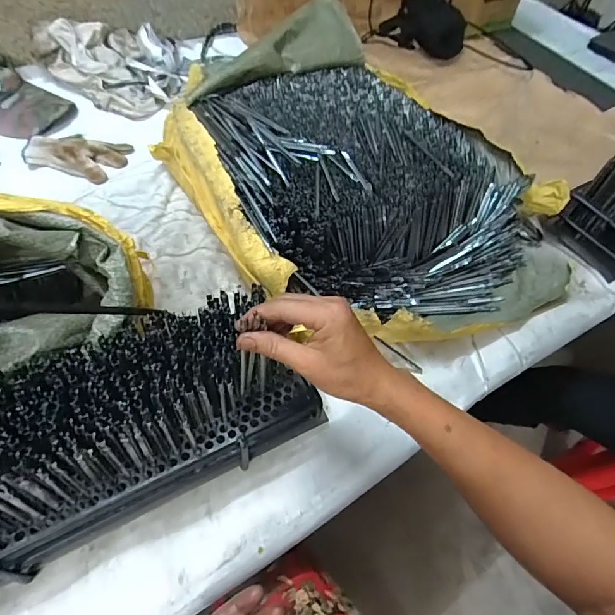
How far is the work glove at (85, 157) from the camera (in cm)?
74.5
